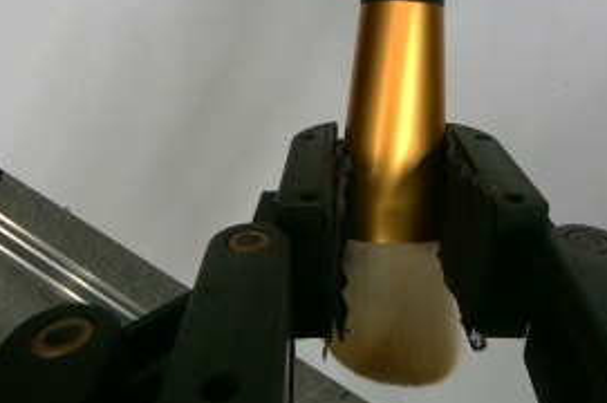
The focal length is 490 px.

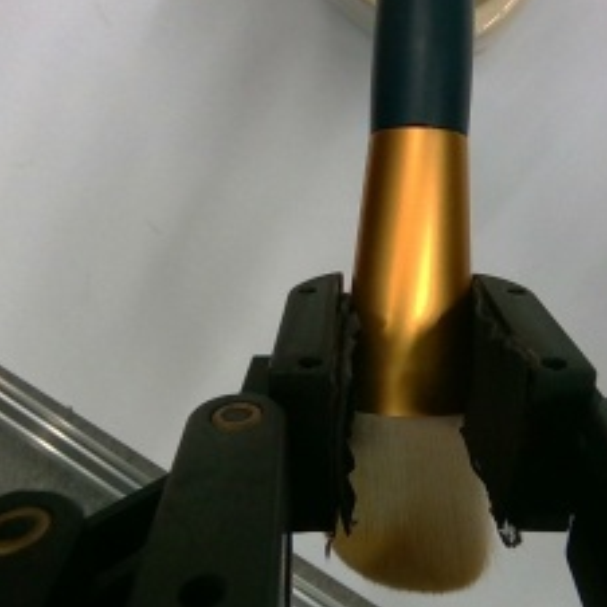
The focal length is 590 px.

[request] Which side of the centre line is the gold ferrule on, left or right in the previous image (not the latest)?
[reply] Right.
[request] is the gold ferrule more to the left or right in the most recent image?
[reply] Right.
